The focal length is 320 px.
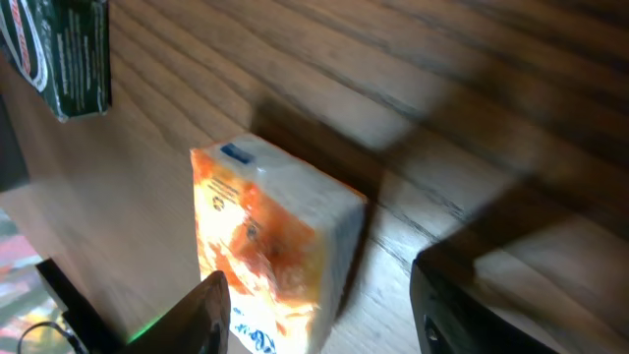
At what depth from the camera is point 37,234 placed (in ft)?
1.54

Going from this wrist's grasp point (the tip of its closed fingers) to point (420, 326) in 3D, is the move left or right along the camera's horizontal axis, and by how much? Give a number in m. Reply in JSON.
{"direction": "right", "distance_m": 0.030}

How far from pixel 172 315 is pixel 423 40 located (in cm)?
8.1

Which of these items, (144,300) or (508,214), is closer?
(508,214)

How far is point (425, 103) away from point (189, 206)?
0.13m

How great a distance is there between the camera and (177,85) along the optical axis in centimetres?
13.0

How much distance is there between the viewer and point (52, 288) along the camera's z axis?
45.3cm

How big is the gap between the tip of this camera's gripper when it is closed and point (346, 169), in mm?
38

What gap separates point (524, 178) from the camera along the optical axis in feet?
0.23

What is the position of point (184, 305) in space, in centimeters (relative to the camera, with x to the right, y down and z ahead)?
(-2.9, 2.9, 7.2)

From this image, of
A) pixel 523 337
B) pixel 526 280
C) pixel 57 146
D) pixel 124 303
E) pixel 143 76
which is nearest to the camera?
pixel 523 337

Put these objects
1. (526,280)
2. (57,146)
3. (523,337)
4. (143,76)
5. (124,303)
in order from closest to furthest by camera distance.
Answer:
(523,337) → (526,280) → (143,76) → (57,146) → (124,303)

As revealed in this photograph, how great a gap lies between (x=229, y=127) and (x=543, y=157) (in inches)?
3.85

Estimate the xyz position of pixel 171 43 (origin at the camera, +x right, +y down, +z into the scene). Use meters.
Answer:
(-0.054, -0.051, 0.123)

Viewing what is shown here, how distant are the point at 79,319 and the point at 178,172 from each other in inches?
16.50

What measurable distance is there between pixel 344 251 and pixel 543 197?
0.167 ft

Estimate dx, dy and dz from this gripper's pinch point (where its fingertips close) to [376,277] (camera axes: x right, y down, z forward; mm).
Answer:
(22, -1, 11)

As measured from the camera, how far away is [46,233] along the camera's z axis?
0.42m

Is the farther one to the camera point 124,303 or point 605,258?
point 124,303

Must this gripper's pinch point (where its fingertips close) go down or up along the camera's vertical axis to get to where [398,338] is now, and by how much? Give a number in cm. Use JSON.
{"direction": "down", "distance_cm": 2.2}

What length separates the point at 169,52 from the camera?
125 mm

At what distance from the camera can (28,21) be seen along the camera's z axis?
136 millimetres

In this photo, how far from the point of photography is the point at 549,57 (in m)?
0.06

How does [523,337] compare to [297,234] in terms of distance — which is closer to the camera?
[523,337]

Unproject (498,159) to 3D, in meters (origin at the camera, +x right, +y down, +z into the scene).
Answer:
(0.042, -0.004, 0.071)

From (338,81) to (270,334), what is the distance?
79 millimetres

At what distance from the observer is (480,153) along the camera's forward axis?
73mm
